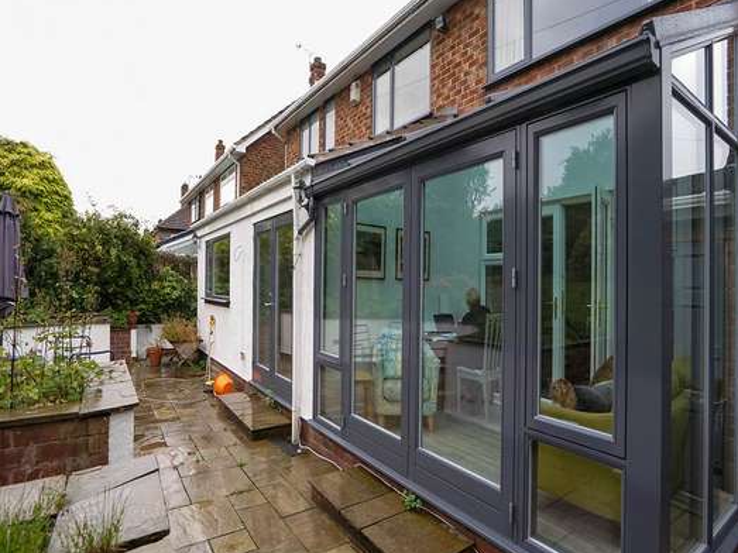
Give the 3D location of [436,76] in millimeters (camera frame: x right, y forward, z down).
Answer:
(1037, 6568, -3065)

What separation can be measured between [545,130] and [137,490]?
3749mm

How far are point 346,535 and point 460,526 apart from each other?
0.93 m

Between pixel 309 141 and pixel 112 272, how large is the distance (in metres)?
6.33

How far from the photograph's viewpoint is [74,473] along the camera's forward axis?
3530 mm

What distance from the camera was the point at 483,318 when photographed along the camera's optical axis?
125 inches

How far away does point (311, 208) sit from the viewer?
541cm

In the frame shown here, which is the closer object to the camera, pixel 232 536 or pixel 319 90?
pixel 232 536

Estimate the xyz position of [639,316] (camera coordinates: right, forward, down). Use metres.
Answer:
(1.33, 2.07, 0.20)

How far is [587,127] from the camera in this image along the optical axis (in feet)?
8.03

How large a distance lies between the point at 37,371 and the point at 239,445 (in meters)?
2.39

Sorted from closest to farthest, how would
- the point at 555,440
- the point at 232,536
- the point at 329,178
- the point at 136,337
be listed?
the point at 555,440 → the point at 232,536 → the point at 329,178 → the point at 136,337

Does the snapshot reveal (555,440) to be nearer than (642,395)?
No

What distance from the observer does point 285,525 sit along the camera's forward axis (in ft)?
11.4

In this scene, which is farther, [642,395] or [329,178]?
[329,178]

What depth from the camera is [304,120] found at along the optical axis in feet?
35.6

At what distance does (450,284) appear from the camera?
348 cm

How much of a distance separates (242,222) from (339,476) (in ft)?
18.3

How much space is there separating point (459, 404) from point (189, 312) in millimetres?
11652

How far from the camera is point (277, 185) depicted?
6271 mm

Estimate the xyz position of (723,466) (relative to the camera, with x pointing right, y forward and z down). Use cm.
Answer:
(231, 273, 124)

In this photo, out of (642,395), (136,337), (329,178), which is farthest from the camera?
(136,337)

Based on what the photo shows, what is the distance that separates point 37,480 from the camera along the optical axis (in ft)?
11.5
